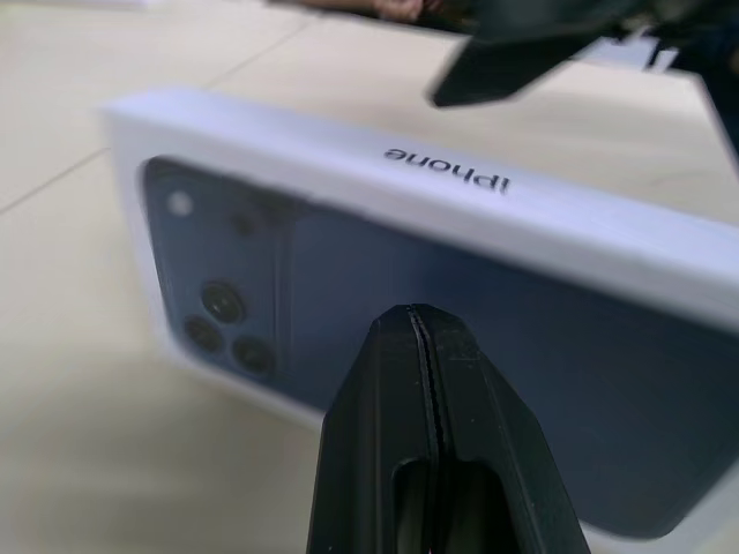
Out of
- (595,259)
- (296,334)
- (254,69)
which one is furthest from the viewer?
(254,69)

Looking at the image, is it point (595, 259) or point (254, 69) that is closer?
point (595, 259)

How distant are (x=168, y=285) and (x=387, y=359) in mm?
86

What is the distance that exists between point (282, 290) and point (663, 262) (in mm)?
80

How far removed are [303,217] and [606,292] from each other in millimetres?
63

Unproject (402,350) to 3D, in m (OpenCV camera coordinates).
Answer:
(0.005, 0.011, 0.072)

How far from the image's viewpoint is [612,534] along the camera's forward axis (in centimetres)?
10.5

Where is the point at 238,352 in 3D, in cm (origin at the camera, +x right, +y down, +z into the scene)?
(-3.8, 2.2, 13.4)

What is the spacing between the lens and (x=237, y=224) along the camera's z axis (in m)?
0.108

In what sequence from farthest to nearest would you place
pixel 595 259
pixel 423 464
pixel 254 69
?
pixel 254 69, pixel 595 259, pixel 423 464

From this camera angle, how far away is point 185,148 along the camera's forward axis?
0.341ft

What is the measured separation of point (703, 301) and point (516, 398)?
1.55 inches

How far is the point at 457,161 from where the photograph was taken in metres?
0.102

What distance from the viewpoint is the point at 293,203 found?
9.9 cm

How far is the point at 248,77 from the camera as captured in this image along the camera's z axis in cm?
35.6

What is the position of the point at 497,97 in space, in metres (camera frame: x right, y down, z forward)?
(0.042, -0.059, 0.147)

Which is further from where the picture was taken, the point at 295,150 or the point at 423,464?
the point at 295,150

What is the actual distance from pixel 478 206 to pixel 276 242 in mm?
47

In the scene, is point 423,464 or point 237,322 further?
point 237,322

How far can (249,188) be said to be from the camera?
0.335ft

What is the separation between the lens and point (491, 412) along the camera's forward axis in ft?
0.205

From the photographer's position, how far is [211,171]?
0.104 meters

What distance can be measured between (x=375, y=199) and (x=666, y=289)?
0.056 metres
